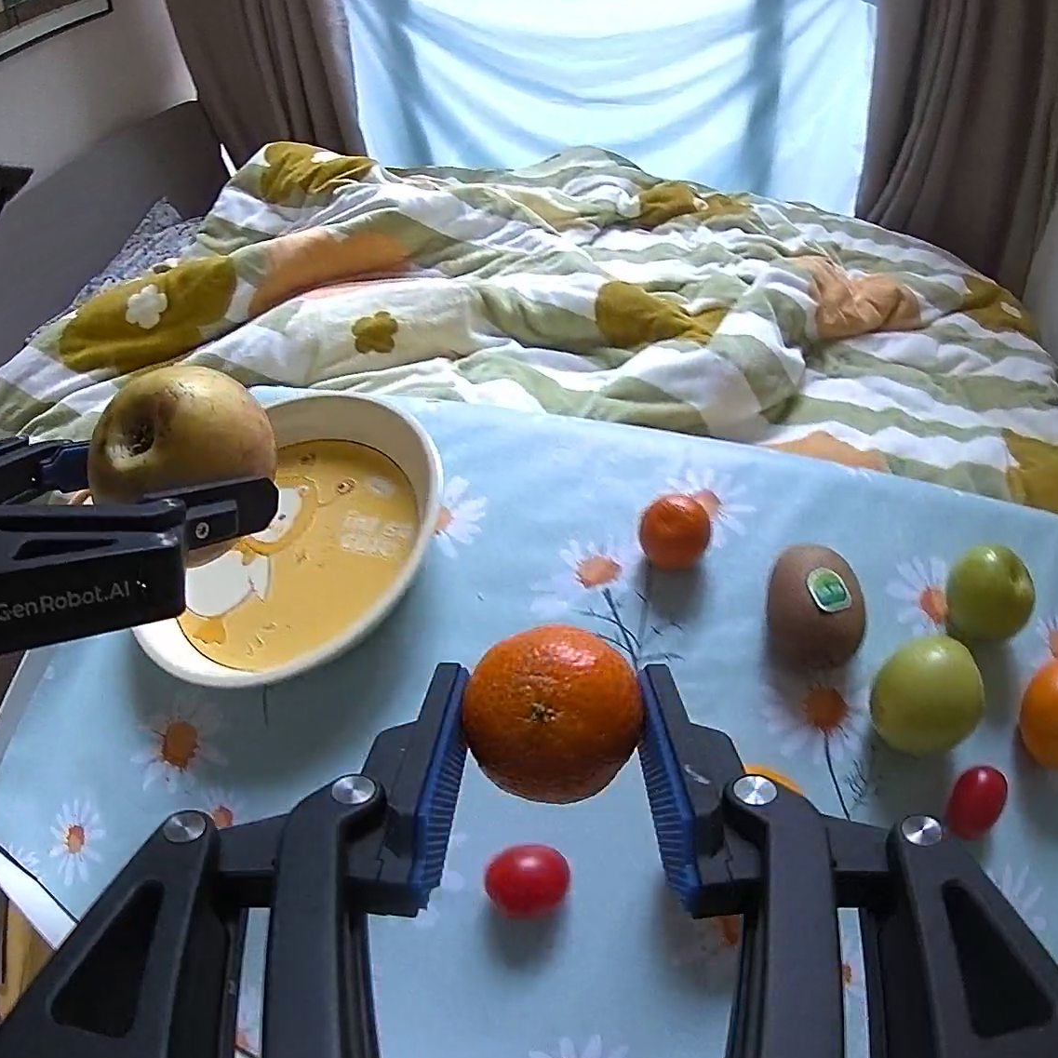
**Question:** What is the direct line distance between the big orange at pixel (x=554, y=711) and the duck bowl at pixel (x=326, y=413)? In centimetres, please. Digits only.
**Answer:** 30.5

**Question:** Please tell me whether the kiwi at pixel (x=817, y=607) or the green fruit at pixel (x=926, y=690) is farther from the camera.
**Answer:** kiwi

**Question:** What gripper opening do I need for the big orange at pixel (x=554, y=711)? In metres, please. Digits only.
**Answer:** 0.035

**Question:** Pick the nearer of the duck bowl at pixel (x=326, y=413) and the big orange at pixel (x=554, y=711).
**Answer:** big orange

